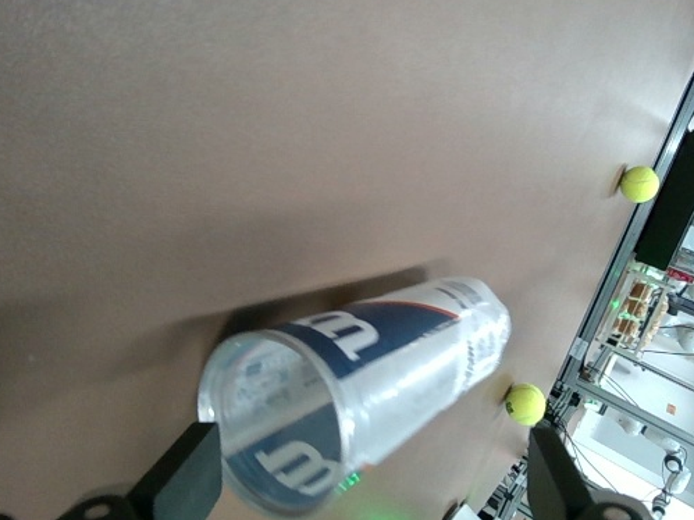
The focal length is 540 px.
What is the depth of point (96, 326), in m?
0.174
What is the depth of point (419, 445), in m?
0.573
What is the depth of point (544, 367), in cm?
118.4
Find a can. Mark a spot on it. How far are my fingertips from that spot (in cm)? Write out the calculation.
Where the fingertips would meet: at (375, 458), depth ≈ 16.4 cm
Can: at (365, 383), depth ≈ 22.1 cm
Ahead = object depth - fingertip depth = 22.1 - 16.4 = 5.7 cm
Right of the fingertips ≈ -0.8 cm
Down from the fingertips ≈ -1.0 cm
Straight-line distance = sqrt(ahead^2 + right^2 + down^2) = sqrt(5.7^2 + (-0.8)^2 + (-1.0)^2) = 5.8 cm
